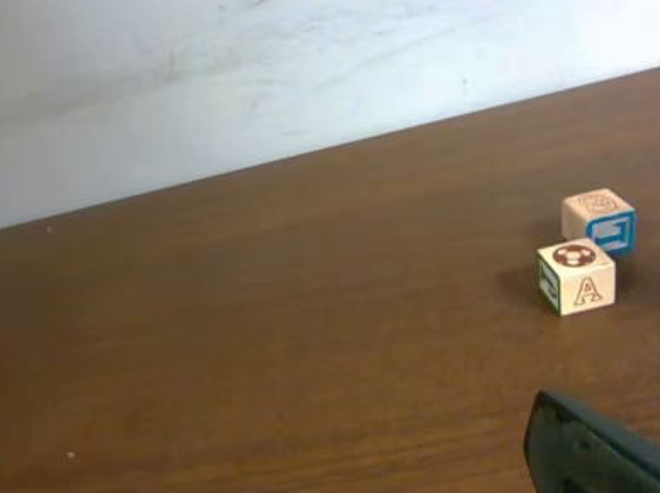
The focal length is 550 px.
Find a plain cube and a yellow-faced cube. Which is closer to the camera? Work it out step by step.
Plain cube: at (596, 212), depth ≈ 33.9 cm
Yellow-faced cube: at (574, 261), depth ≈ 30.7 cm
Depths: 30.7 < 33.9
Closer: yellow-faced cube
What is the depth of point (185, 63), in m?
0.582
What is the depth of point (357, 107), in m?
0.598
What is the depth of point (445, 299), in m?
0.359
